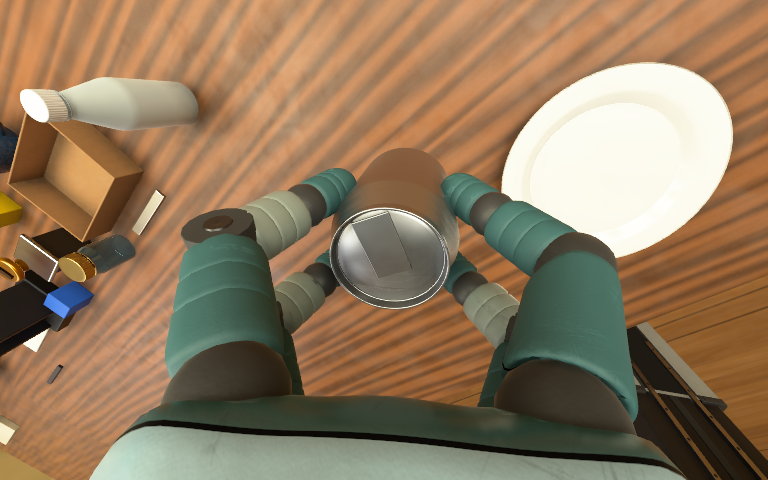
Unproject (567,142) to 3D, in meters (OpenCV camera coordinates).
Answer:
(0.223, -0.119, 0.340)

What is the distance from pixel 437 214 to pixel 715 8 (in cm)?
41.4

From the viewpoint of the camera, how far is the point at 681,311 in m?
1.488

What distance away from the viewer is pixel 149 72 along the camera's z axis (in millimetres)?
395

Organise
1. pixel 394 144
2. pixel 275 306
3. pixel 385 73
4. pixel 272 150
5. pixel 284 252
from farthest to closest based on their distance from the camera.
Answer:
1. pixel 284 252
2. pixel 272 150
3. pixel 394 144
4. pixel 385 73
5. pixel 275 306

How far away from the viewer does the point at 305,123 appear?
0.389m

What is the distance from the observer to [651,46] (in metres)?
0.293

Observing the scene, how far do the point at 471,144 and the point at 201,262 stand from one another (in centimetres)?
36.3

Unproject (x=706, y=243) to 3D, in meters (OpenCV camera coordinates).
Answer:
(0.425, 0.005, 0.368)

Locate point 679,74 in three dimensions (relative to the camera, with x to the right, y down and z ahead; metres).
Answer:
(0.302, -0.169, 0.285)

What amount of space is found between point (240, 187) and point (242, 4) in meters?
0.238

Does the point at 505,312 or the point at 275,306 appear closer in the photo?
the point at 275,306

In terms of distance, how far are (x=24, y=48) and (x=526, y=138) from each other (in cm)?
72.2

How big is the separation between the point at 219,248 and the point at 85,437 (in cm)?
160.7

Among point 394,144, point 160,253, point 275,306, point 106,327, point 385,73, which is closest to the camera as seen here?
point 275,306

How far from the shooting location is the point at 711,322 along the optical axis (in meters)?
1.487

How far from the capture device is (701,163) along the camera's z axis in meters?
0.318

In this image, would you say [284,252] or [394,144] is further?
[284,252]

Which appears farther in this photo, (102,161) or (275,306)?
(102,161)

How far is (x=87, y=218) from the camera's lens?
525 mm

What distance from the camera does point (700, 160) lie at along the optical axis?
0.317 m

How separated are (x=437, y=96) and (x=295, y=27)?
0.192m

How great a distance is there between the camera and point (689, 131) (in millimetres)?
310
